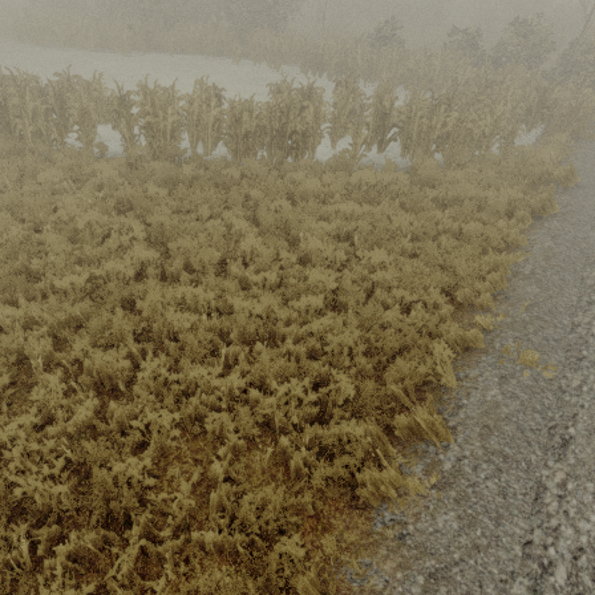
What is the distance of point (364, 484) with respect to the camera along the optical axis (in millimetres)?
4866

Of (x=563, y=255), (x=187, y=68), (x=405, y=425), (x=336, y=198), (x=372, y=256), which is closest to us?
(x=405, y=425)

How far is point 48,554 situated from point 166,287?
4.23m

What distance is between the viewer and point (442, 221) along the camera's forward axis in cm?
1019

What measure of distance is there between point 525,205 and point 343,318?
6928mm

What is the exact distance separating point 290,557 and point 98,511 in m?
2.00

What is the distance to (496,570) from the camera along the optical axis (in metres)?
4.14

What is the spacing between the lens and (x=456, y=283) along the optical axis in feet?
28.1

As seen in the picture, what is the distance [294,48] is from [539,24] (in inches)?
508

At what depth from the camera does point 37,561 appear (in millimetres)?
4053

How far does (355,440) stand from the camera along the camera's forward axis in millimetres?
5331

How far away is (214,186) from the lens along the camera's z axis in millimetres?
10775

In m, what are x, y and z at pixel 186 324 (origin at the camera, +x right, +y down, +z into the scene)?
(-1.68, 0.40, 6.24)

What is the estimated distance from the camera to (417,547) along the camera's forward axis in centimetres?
424

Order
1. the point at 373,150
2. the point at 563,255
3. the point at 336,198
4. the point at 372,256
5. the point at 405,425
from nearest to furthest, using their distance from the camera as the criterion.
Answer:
the point at 405,425 < the point at 372,256 < the point at 563,255 < the point at 336,198 < the point at 373,150

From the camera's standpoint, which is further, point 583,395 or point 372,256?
point 372,256

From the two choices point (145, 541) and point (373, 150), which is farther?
point (373, 150)

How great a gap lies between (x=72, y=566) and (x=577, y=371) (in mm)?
6597

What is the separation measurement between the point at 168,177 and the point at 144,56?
20.6 m

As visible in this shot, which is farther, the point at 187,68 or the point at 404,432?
the point at 187,68

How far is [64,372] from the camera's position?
19.3ft
